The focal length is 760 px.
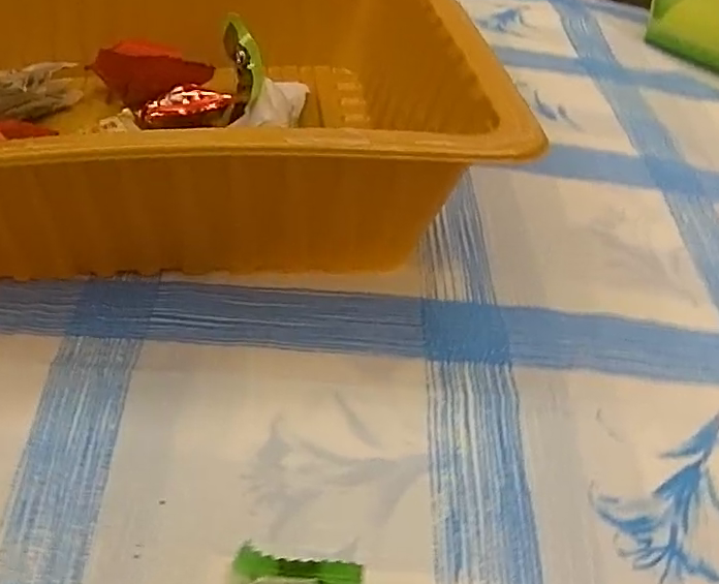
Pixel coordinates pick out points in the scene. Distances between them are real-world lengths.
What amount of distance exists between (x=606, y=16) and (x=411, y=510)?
43.8 centimetres

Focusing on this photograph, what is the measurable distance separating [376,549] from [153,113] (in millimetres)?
191

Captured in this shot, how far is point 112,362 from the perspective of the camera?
22.1 cm

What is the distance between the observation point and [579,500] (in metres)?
0.199

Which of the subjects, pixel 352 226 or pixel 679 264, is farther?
pixel 679 264

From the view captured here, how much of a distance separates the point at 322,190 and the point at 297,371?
5.3 cm

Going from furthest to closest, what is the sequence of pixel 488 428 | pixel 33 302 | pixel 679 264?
1. pixel 679 264
2. pixel 33 302
3. pixel 488 428

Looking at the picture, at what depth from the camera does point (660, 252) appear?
293 millimetres

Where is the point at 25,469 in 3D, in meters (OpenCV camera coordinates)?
(-0.089, 0.046, 0.190)

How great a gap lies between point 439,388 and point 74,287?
0.123m

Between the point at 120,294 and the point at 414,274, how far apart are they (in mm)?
98

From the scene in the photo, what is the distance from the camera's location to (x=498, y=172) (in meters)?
0.322

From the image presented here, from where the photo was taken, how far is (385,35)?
1.123 feet

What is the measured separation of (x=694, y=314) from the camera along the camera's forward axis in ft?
0.873

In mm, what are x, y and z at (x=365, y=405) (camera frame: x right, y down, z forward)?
(2, 32, 218)

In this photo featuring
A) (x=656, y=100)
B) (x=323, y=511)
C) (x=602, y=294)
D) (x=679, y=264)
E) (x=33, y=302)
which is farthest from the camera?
(x=656, y=100)

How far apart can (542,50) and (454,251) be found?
0.224 meters

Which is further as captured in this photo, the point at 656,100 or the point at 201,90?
the point at 656,100

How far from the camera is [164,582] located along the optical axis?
169mm

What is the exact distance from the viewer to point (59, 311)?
0.774 feet

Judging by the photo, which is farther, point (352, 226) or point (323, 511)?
point (352, 226)

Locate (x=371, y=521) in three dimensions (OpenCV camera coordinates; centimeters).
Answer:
(0.4, 5.7, 18.9)

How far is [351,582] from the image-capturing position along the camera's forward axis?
159 mm
